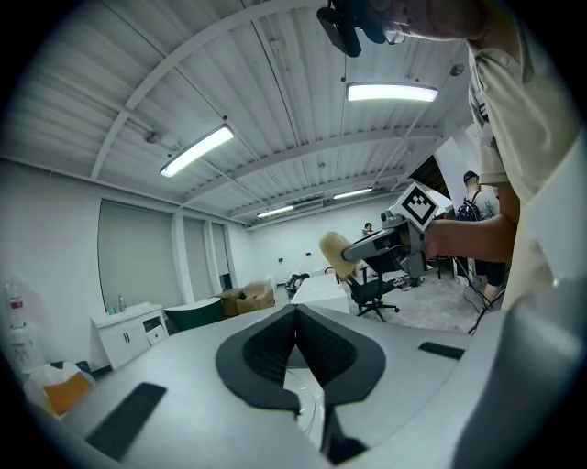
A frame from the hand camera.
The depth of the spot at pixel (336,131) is 1.801 meters.
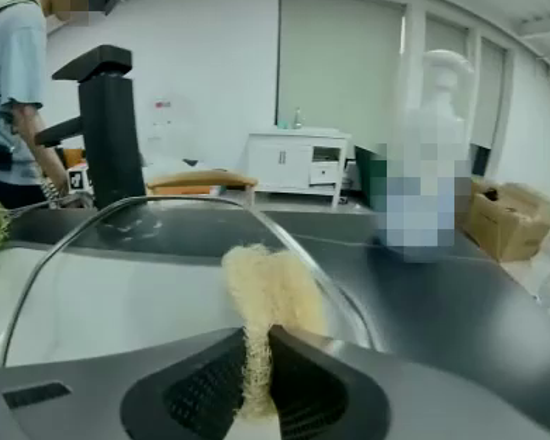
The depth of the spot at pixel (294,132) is 1.958 meters.
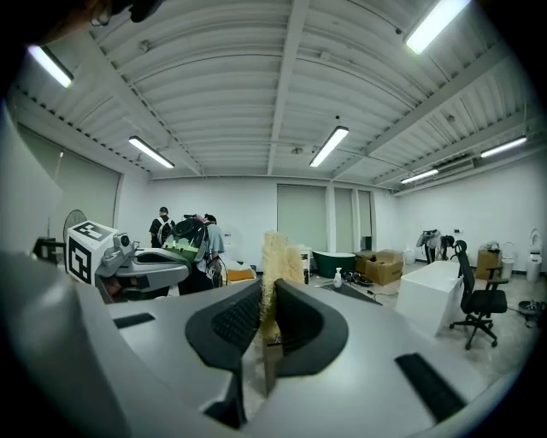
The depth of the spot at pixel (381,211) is 3.803 meters.
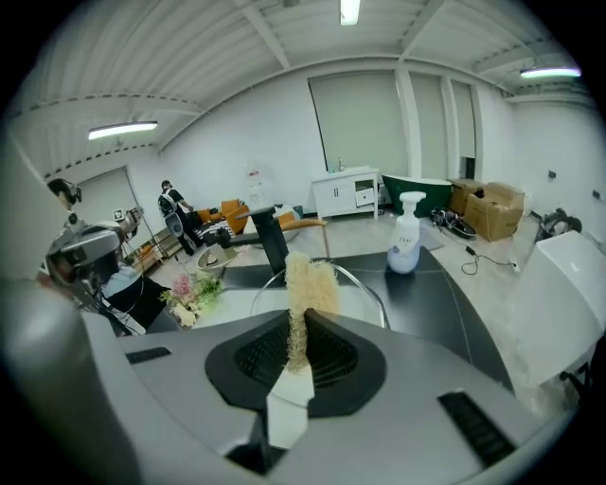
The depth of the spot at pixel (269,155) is 2.411 meters.
